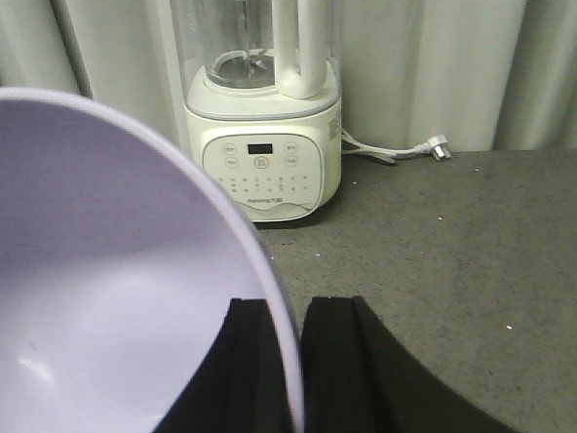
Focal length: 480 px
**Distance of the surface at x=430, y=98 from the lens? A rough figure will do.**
74 centimeters

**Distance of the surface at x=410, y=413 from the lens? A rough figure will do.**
7 centimeters

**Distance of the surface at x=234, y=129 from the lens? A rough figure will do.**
56 centimeters

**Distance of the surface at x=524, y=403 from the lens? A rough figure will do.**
45 centimeters

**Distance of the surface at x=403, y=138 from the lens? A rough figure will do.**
77 centimeters

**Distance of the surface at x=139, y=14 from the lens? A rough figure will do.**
68 centimeters

